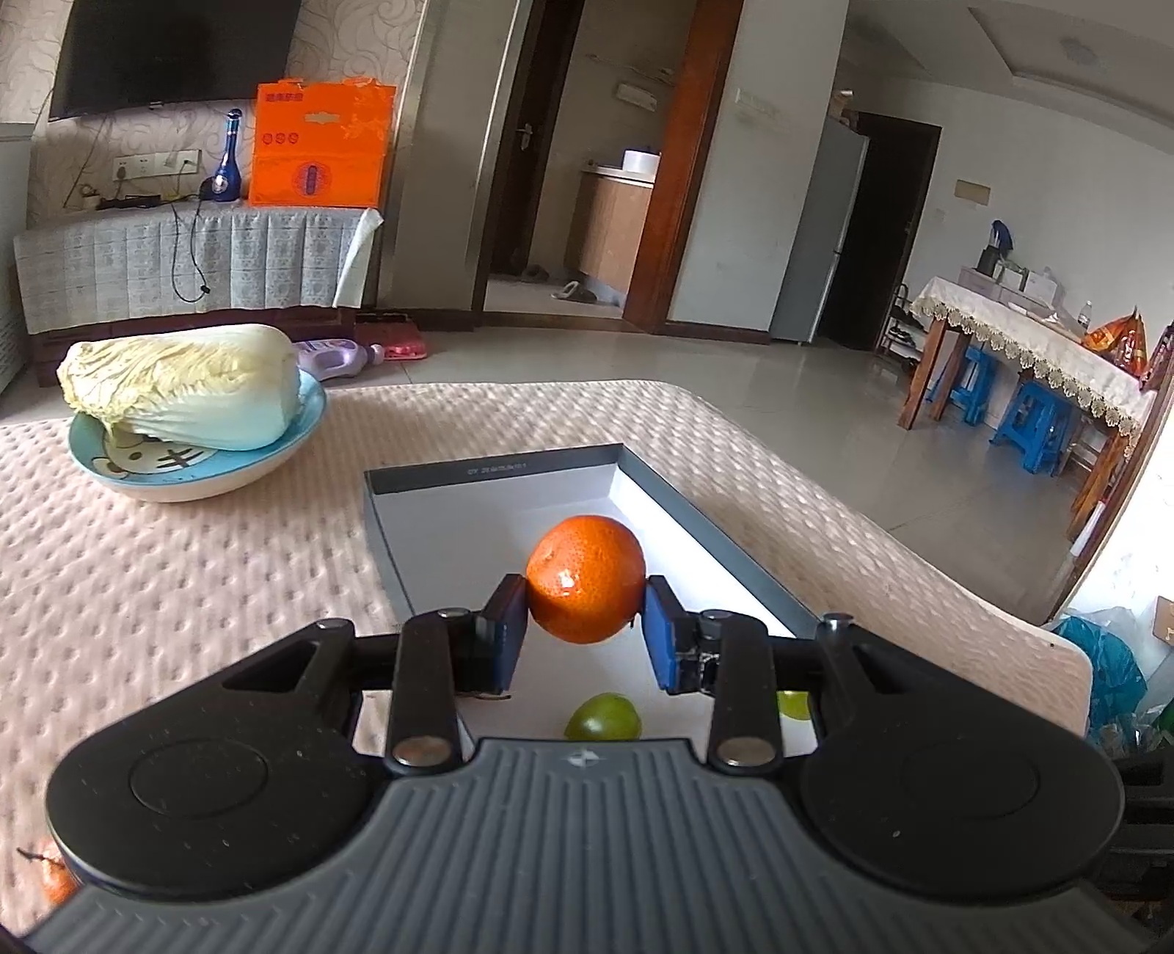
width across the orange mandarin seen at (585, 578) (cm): 3.2
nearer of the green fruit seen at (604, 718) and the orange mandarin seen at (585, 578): orange mandarin
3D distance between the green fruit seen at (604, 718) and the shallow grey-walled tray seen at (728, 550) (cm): 12.9
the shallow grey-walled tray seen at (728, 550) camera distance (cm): 29.0
